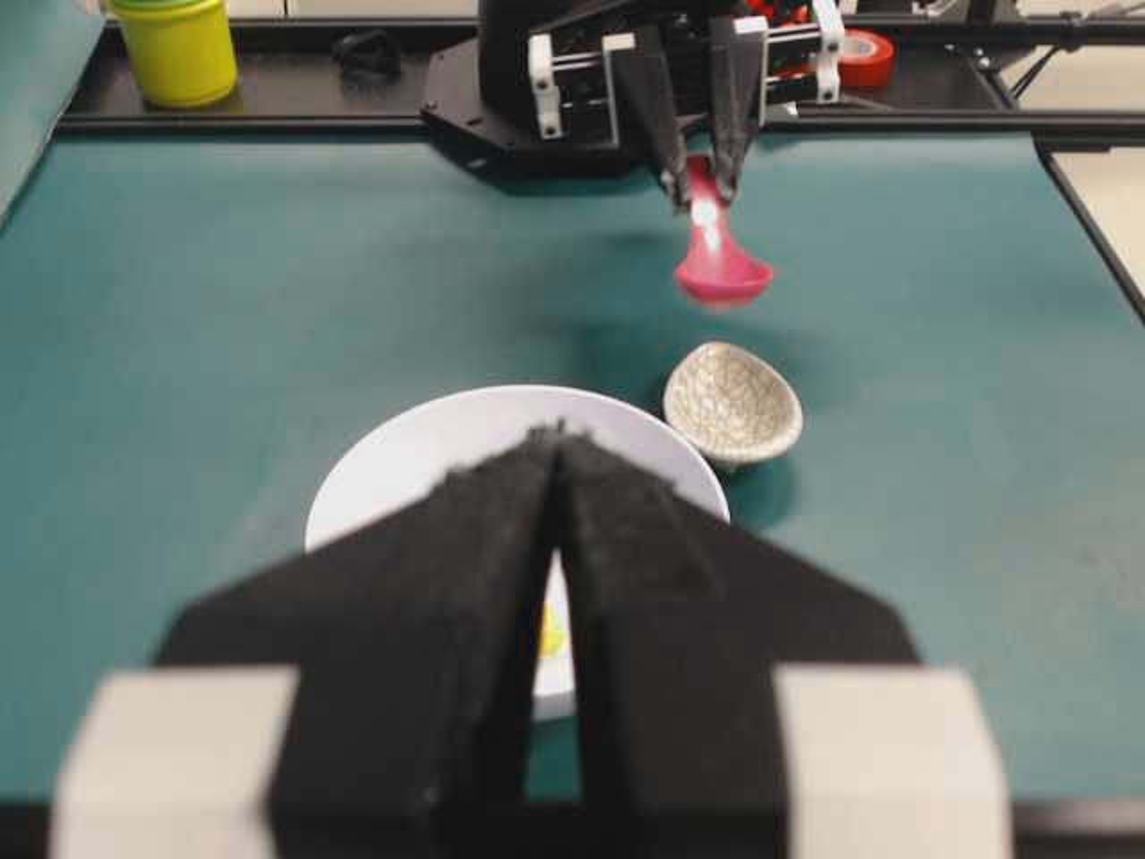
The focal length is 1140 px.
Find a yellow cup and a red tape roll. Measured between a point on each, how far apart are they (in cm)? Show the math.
Yellow cup: at (176, 45), depth ≈ 71.0 cm
Red tape roll: at (872, 54), depth ≈ 76.3 cm
Gap in the image plane ≈ 45.1 cm
Depth gap = 76.3 − 71.0 = 5.3 cm
Total distance = √(gap in the image plane² + depth gap²) = √(45.1² + 5.3²) = 45.4 cm
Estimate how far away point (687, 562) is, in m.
0.070
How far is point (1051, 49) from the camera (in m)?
0.854
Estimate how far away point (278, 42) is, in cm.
81.7
